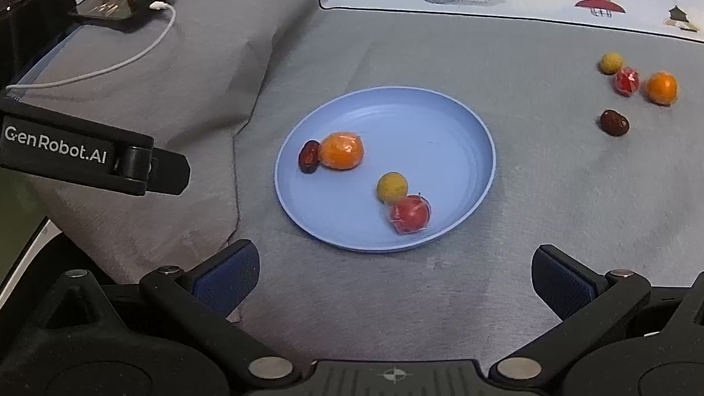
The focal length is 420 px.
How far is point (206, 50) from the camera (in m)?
0.388
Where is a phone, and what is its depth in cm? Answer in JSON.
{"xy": [119, 4], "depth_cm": 37.0}
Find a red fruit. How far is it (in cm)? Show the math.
Pixel: (410, 215)
Edge pixels: (390, 221), (430, 207)
Apparent span = √((430 − 390)² + (221 − 207)²) = 42 px
Physical span ≈ 3.3 cm
Distance from the camera = focal length × physical span ÷ apparent span = 420 × 3.3 ÷ 42 = 33.0 cm
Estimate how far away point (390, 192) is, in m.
0.352
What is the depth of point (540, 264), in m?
0.122
